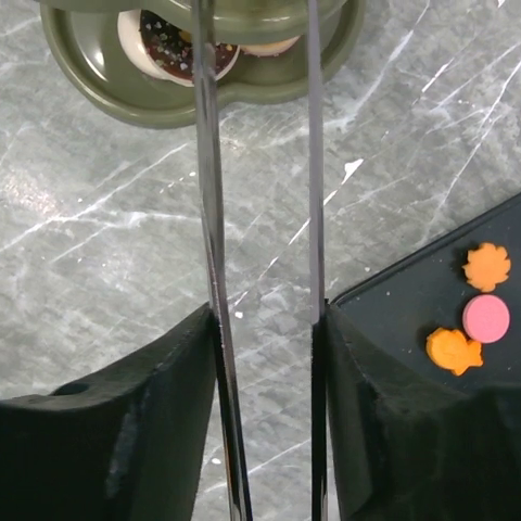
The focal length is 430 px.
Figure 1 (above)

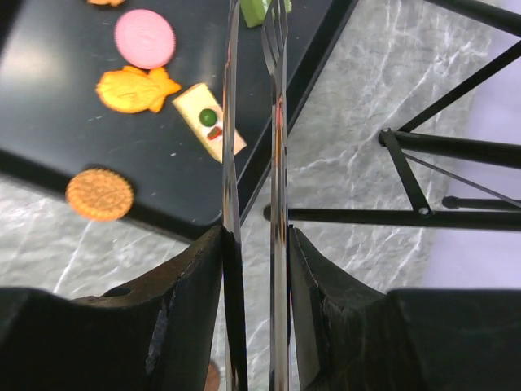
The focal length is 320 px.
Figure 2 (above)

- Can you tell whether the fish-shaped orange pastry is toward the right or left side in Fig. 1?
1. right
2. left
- 1
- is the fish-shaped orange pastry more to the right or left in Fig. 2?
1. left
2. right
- 1
